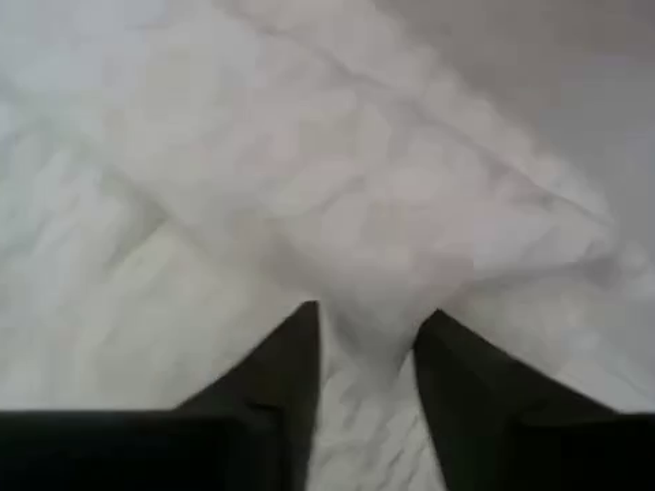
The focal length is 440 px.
1. Is the point at [526, 460] at less than 170mm from the camera? Return a boolean.
True
2. Depth comparison between the point at [562, 119] and the point at [502, 428]: which is farther?
The point at [562, 119]
3. how far apart the point at [337, 209] and the point at [498, 172]
71mm
4. Let me know the depth of the point at [337, 209].
180mm
5. Using depth, how far is the point at [412, 48] from the point at [52, 247]?
174mm
